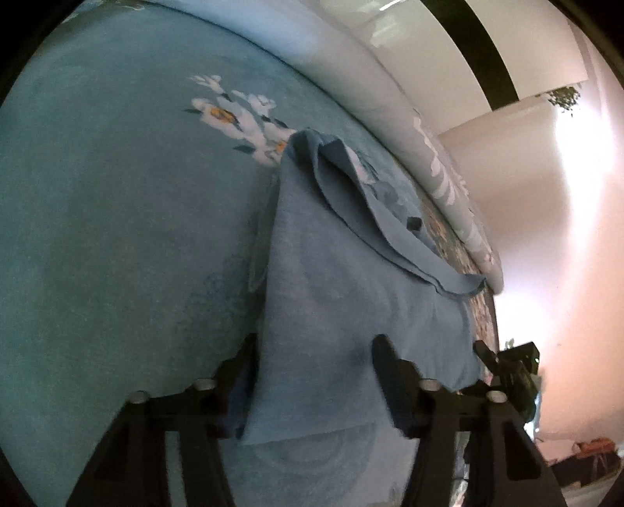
distance camera the floral bedspread at <117, 218>
(in centimetres) 8.5 centimeters
Which is at a greater distance from the camera, the blue garment at <343, 281> or the surface at <119, 331>? the blue garment at <343, 281>
Calculate the distance from the floral bedspread at <117, 218> to the blue garment at <343, 281>. (in centimetres) 13.0 centimeters
Please compare the surface at <233, 155> and the surface at <195, 158> and say which is nearer to the camera. the surface at <195, 158>
Tell me which of the surface at <453, 190> and the surface at <284, 328> sits nearer to the lens. the surface at <284, 328>
Estimate how far from the lens the surface at <499, 135> is. (in centimetres) 189.0 centimeters
The surface at <155, 178> — depth in centimetres? 10.4 centimeters
how far is it the surface at <499, 135> to the surface at <453, 190>
(in centimetres) 279.4 centimeters
